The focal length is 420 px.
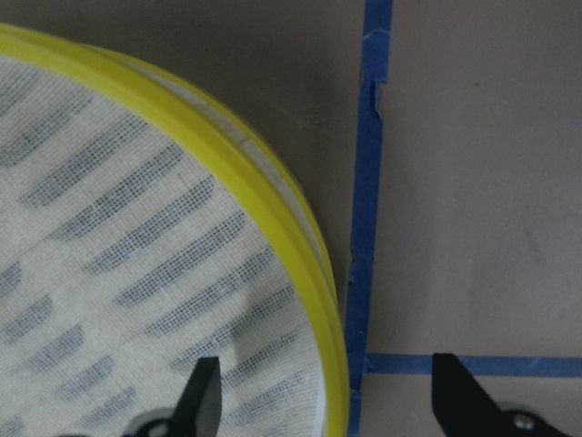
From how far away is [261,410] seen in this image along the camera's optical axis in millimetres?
164

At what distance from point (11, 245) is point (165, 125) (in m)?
0.09

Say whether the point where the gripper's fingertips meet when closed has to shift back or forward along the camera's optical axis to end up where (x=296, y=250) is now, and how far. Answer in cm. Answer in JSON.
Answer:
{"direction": "back", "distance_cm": 5.0}

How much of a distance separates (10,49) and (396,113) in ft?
0.41

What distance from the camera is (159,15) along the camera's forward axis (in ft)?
0.50

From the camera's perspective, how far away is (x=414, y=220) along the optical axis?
0.559 ft

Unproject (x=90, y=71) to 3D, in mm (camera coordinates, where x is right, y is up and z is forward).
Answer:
(-52, 38, 108)

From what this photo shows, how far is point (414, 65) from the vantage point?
0.15m

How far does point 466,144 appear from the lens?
16.2 centimetres

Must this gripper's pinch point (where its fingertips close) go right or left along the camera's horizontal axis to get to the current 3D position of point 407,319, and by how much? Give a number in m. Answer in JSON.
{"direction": "right", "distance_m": 0.038}

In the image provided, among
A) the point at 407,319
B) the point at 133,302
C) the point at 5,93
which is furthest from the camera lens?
the point at 407,319

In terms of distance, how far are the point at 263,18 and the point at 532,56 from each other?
0.10 m

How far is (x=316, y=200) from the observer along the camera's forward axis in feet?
0.55

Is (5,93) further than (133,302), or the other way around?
(133,302)

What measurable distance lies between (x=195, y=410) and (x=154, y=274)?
0.177 ft

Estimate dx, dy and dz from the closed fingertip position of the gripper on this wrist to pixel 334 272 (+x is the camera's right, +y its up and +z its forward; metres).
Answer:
(0.005, 0.035, 0.017)

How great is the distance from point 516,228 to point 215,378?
0.13 metres

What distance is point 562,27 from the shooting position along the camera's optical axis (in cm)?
15.1

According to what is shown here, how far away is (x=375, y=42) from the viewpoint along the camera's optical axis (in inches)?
6.03

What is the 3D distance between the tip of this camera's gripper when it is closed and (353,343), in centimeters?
2.9

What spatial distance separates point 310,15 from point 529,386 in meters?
0.18

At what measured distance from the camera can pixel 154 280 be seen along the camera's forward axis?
15.2 centimetres

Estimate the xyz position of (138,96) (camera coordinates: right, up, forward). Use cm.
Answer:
(-3.9, 3.1, 10.7)

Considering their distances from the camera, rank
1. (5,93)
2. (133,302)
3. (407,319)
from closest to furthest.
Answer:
(5,93), (133,302), (407,319)

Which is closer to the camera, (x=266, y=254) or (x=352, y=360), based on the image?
(x=266, y=254)

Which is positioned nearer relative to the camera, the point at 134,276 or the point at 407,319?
the point at 134,276

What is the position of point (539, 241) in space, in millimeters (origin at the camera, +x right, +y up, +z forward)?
(101, -9, 172)
